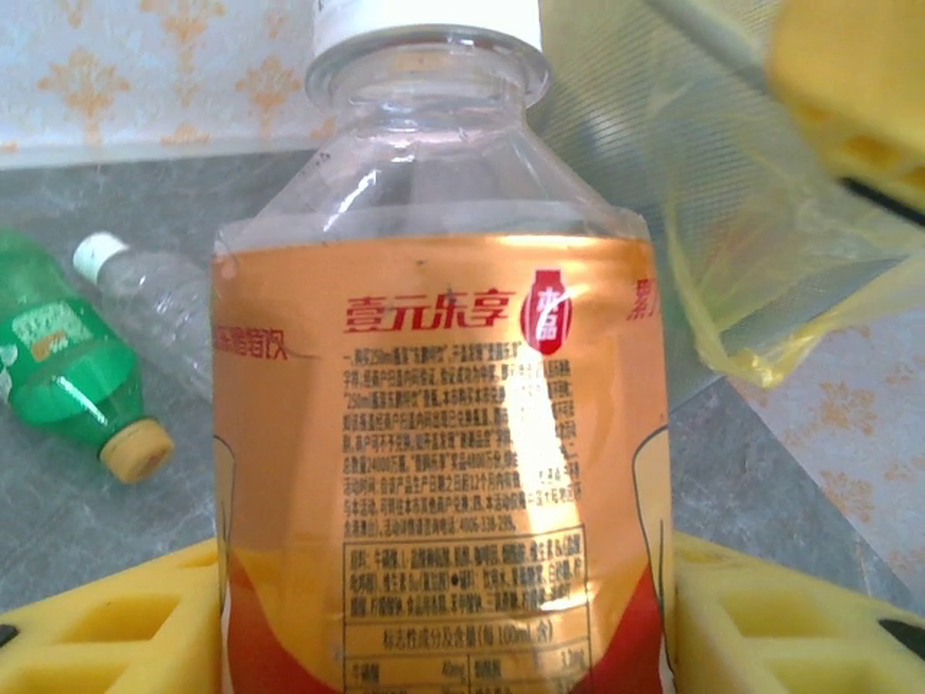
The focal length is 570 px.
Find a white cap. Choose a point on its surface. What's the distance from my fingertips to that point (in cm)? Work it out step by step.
Where the fingertips would meet: pixel (462, 558), depth: about 9.4 cm
White cap: pixel (101, 245), depth: about 33.9 cm
Ahead = object depth - fingertip depth = 33.9 - 9.4 = 24.5 cm
Right of the fingertips: about -21.4 cm
Down from the fingertips: about -9.7 cm
Total distance = sqrt(ahead^2 + right^2 + down^2) = sqrt(24.5^2 + (-21.4)^2 + (-9.7)^2) = 33.9 cm
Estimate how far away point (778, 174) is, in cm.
21.7
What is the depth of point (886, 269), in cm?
25.6
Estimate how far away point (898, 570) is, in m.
0.541
